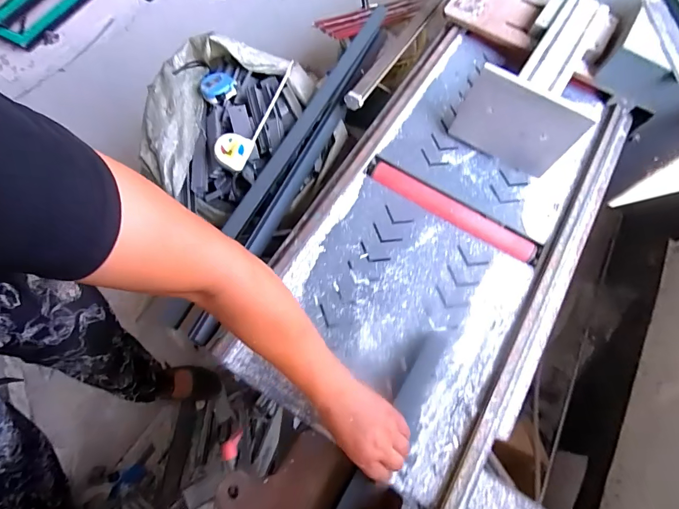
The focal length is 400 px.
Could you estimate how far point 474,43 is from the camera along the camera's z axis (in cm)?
89.3

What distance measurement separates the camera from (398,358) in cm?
61.1

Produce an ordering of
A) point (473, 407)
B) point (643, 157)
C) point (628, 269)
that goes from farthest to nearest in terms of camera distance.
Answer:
point (628, 269) → point (643, 157) → point (473, 407)

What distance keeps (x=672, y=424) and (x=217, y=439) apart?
43.66 inches

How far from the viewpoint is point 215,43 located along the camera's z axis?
0.828 metres

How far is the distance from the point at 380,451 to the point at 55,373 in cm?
111.4

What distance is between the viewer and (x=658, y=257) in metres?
1.240

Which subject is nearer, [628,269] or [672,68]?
[672,68]

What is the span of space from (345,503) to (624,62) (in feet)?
2.919

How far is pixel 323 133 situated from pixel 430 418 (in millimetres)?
554

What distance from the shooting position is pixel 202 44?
0.833 meters

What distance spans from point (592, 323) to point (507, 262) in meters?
0.827

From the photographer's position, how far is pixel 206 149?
79.5 centimetres

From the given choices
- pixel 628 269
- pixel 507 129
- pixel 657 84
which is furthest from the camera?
pixel 628 269

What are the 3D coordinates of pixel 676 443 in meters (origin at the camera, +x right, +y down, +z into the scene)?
(0.725, 0.410, 0.934)

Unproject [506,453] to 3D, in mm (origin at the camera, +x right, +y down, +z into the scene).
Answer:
(423, 509, 1066)

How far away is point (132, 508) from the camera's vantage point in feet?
3.407

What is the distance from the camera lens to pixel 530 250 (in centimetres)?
70.7

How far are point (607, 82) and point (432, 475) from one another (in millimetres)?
792

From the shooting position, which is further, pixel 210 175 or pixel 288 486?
pixel 210 175

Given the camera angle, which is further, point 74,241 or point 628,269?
point 628,269

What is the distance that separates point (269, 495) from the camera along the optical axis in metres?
0.513

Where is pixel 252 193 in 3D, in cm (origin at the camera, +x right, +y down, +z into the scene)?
(-16.8, -11.6, 75.1)
